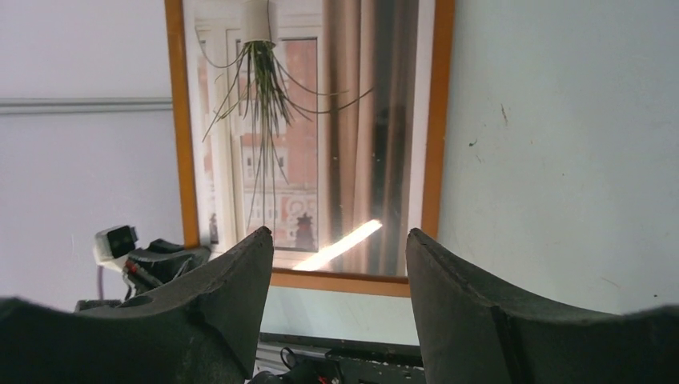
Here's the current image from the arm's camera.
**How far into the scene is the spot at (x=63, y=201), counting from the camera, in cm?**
79.7

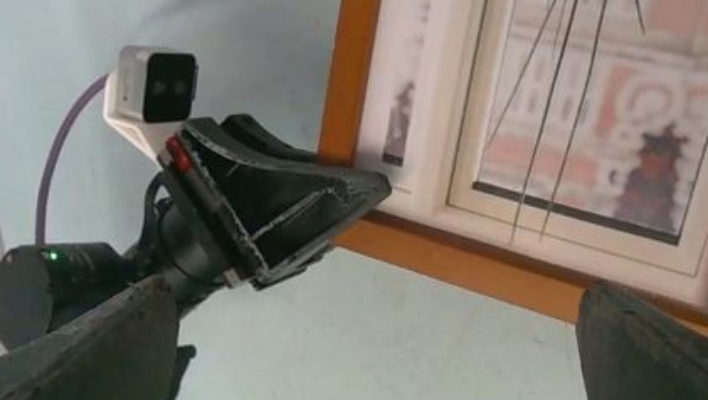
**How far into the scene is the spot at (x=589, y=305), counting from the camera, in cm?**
13.8

